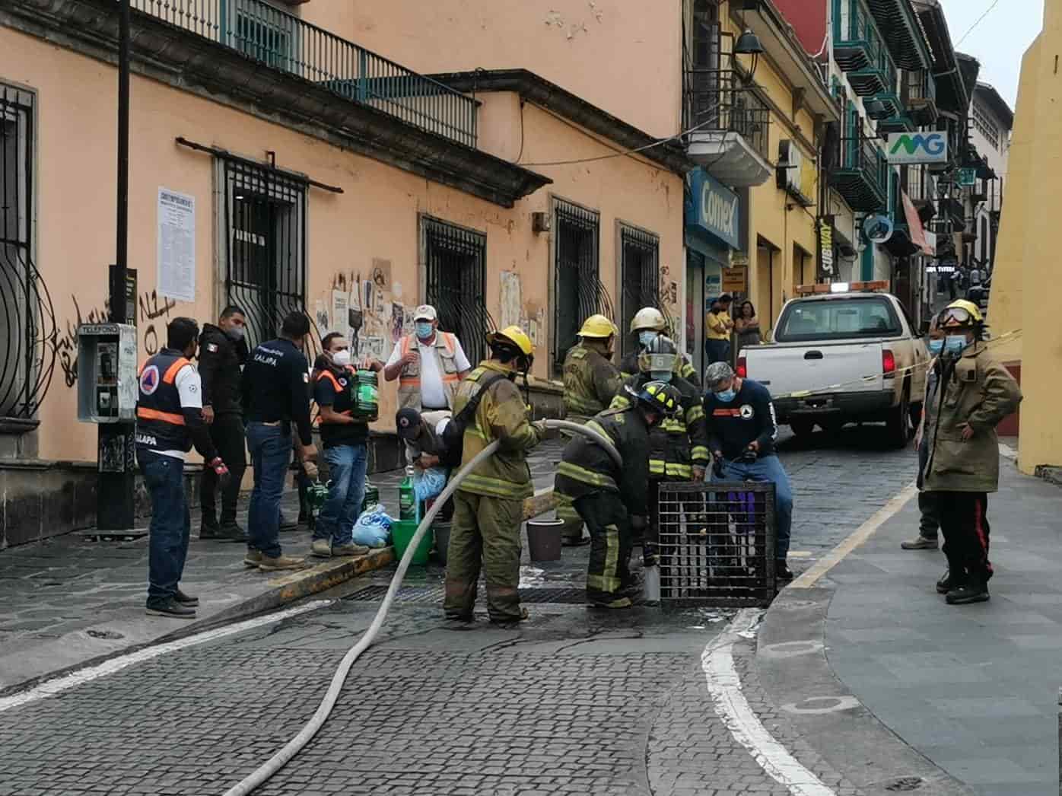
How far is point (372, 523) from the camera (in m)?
11.070
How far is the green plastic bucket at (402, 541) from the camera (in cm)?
1098.4
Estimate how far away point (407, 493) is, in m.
10.859
